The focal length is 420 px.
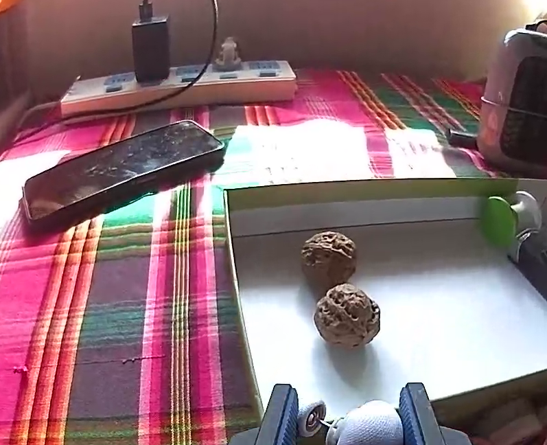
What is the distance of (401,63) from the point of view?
1.920 feet

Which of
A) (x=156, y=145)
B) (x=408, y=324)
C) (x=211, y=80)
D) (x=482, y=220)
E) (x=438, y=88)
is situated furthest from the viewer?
(x=438, y=88)

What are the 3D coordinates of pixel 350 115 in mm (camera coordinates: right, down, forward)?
(75, -112, 421)

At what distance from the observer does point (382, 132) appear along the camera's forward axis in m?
0.389

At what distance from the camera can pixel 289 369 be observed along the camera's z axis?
181 mm

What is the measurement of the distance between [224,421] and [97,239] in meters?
0.151

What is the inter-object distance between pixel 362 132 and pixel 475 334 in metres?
0.236

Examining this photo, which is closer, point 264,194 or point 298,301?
point 298,301

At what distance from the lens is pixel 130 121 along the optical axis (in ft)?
1.329

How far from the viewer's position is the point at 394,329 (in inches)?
7.87

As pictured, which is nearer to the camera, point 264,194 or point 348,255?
point 348,255

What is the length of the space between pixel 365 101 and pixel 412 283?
0.289 meters

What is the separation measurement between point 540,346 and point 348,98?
0.347m

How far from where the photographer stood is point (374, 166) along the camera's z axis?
13.00 inches

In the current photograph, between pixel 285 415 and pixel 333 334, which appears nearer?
pixel 285 415

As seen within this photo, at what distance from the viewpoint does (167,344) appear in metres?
0.195

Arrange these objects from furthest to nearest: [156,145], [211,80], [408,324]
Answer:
[211,80] → [156,145] → [408,324]

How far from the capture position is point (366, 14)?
0.542 m

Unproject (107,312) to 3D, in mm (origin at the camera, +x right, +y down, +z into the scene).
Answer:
(-90, 45, 211)

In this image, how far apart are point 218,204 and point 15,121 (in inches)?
14.00

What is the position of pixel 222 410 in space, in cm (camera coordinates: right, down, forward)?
(-2.4, 7.9, 16.8)

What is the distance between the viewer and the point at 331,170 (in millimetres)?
321

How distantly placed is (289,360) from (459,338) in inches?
3.48
